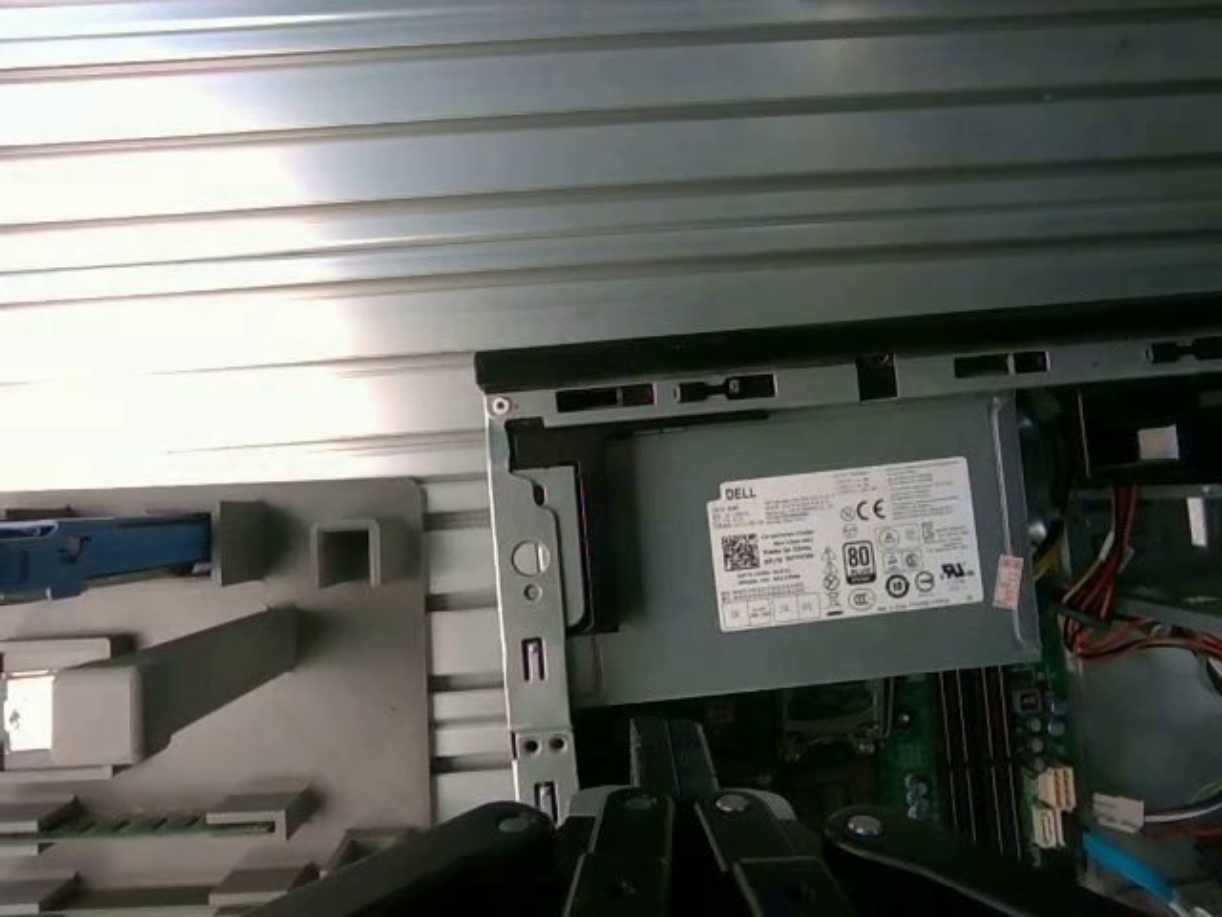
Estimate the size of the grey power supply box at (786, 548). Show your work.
True size ~ 12.1 cm
Edge pixels: (613, 567), (1023, 524)
Size in pixels = sqrt((1023 - 613)**2 + (567 - 524)**2) = 412 px
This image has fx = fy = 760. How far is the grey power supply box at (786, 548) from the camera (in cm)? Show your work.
Distance = focal length * true size / size in pixels = 760 * 12.1 / 412 = 22.3 cm
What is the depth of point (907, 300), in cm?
38.1
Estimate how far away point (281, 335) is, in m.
0.38
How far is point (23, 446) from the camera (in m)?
0.37
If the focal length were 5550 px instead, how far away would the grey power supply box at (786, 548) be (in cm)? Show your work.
Distance = focal length * true size / size in pixels = 5550 * 12.1 / 412 = 163.0 cm
